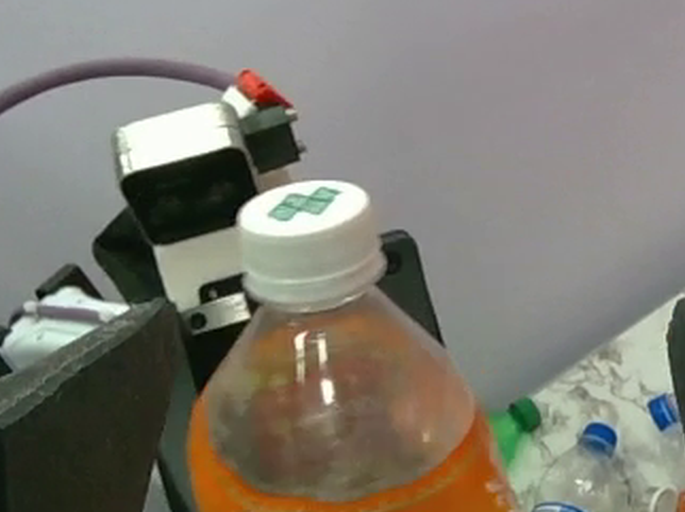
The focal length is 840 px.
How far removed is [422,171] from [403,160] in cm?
2.2

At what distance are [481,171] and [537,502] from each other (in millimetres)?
319

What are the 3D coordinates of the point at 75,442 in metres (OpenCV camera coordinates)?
(-0.035, 0.025, 0.117)

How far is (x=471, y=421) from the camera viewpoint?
0.186 meters

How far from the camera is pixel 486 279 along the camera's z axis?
0.864m

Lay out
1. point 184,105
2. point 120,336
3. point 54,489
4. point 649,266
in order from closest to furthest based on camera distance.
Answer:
point 54,489 < point 120,336 < point 184,105 < point 649,266

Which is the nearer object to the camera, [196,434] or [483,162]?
[196,434]

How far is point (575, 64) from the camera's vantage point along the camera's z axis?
801 millimetres

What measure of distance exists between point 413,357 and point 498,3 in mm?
654

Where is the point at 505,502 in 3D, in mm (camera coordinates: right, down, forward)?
(36, 55, 185)

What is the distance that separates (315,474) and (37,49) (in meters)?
0.648

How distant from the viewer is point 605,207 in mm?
855

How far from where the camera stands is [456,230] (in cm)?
84.2

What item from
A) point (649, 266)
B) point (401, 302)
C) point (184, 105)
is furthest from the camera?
point (649, 266)

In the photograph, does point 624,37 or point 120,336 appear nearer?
point 120,336

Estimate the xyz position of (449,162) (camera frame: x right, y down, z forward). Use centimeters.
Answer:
(10.7, -9.3, 81.6)

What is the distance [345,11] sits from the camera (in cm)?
75.5

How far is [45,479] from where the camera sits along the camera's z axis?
109mm

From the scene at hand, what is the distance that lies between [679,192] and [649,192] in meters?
0.036

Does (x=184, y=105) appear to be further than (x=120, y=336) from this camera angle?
Yes

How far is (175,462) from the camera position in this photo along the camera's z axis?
0.270 metres

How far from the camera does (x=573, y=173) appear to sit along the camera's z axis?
0.839 metres

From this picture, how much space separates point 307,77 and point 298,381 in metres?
0.618
